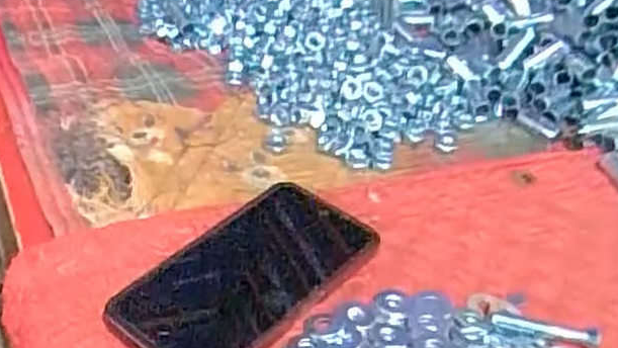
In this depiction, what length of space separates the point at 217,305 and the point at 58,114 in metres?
0.224

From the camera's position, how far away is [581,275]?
497 mm

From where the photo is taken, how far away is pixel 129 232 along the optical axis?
451mm

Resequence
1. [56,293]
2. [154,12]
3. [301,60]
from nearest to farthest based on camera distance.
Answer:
[56,293] → [301,60] → [154,12]

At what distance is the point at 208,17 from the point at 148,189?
0.248 m

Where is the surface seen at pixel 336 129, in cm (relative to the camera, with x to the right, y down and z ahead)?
(1.7, -3.2, 57.4)

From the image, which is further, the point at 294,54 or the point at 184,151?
the point at 294,54

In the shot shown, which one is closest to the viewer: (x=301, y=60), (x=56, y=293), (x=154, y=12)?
(x=56, y=293)

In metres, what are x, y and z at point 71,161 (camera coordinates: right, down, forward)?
(-0.167, -0.010, 0.506)

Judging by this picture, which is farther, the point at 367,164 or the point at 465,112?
the point at 465,112

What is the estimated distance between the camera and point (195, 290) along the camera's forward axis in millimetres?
410

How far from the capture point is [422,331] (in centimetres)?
43.1

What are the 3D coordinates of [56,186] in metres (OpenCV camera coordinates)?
(-0.170, 0.007, 0.483)

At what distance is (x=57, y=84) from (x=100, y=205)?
14.7cm

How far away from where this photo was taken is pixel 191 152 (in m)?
0.535

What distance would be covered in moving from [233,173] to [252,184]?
1.7 centimetres

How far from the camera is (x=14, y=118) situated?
53.2cm

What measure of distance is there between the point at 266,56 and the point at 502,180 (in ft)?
0.676

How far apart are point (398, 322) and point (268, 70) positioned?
0.853ft

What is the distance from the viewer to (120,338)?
1.264 feet

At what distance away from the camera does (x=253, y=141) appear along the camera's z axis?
0.557 meters

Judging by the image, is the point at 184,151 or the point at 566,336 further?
the point at 184,151

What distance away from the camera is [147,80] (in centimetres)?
59.9
